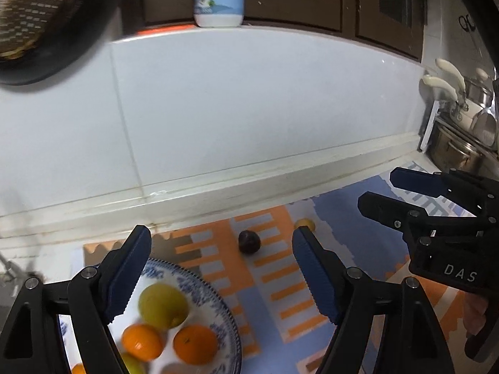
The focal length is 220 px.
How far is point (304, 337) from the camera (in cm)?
16.4
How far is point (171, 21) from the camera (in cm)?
23.4
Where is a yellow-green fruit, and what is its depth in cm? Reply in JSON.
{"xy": [162, 303], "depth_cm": 16.5}
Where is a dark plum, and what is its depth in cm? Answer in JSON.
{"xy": [249, 241], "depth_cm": 25.0}
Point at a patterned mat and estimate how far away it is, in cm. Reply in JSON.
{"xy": [296, 289], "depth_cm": 21.3}
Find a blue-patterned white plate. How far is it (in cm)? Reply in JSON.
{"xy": [222, 307], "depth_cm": 19.1}
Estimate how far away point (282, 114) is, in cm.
28.4
